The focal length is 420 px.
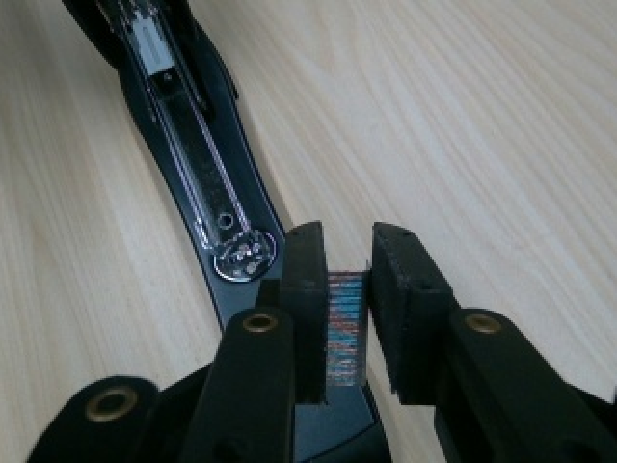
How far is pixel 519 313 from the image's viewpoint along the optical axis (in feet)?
0.590

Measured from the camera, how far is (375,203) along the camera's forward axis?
19.9 centimetres

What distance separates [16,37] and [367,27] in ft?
0.668

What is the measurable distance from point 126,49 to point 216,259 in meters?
0.105

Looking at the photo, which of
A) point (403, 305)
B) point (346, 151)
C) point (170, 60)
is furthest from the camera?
point (346, 151)

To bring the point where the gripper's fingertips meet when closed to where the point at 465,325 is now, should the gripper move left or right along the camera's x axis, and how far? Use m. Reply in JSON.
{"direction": "right", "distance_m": 0.017}

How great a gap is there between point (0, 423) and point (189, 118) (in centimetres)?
15.8

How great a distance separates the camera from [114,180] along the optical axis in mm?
213

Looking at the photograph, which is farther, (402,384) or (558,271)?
(558,271)

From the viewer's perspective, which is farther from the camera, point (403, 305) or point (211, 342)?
point (211, 342)

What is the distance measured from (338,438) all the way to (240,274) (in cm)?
7.5

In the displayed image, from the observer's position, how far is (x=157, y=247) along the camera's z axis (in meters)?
0.201

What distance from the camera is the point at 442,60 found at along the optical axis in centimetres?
21.8

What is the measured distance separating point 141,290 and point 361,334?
0.437 feet

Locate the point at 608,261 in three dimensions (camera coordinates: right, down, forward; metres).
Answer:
(0.133, 0.013, 0.183)

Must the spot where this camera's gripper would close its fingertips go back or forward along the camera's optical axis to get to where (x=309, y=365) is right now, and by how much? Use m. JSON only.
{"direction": "back", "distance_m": 0.035}

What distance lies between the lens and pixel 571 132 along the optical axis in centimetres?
20.1

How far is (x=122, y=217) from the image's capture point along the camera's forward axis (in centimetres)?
20.7

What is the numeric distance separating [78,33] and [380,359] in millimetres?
244

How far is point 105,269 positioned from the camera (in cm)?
20.0

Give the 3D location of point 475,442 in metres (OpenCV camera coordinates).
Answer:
(0.025, 0.031, 0.061)

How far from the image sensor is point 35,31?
0.244 metres

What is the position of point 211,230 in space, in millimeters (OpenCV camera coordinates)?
(-43, 0, 184)

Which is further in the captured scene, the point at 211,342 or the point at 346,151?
the point at 346,151

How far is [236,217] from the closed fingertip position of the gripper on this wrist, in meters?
0.083

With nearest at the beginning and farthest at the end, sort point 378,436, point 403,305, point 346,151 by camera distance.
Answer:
1. point 403,305
2. point 378,436
3. point 346,151

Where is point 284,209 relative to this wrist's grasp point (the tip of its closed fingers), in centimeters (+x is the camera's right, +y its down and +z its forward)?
(-2.1, -1.7, 8.9)
